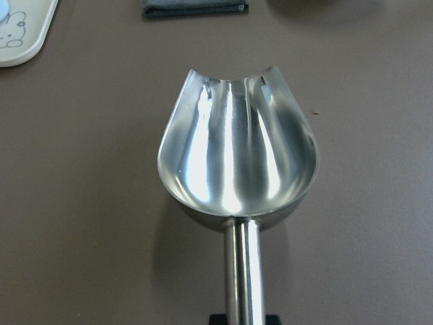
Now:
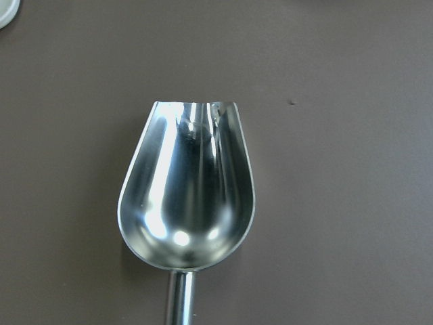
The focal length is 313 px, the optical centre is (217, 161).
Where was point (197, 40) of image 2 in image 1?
[217, 65]
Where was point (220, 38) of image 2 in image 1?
[238, 62]
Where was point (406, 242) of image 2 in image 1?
out of view
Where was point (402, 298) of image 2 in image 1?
out of view
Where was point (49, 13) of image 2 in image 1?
[74, 49]
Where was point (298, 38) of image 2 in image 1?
[312, 60]
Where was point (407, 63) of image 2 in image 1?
[419, 76]
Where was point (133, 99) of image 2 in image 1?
[156, 117]
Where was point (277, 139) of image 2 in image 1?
hidden
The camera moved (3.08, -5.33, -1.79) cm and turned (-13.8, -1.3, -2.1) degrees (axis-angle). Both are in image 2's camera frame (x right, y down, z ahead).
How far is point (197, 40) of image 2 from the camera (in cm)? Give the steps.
Match in image 1: (217, 65)
Lens distortion: small
With the camera's turn undone = (217, 65) rotated by (13.8, 1.3, 2.1) degrees = (230, -26)
Shift in y = -26 - 40 = -66 px
Pixels from centre = -26 - 161 = -187 px
Depth = (focal length * move down - pixels from centre * move ahead) / shift = (313 * (-5.33) - (-187) * (-1.79)) / (-66) = (-1668.29 - 334.73) / (-66) = -2003.02 / (-66) = 30.3 cm
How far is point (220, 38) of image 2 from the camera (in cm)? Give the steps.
Match in image 1: (238, 62)
Lens distortion: small
With the camera's turn undone = (238, 62) rotated by (13.8, 1.3, 2.1) degrees = (254, -29)
Shift in y = -29 - 38 = -67 px
Pixels from centre = -29 - 161 = -190 px
Depth = (focal length * move down - pixels from centre * move ahead) / shift = (313 * (-5.33) - (-190) * (-1.79)) / (-67) = (-1668.29 - 340.1) / (-67) = -2008.39 / (-67) = 30.0 cm
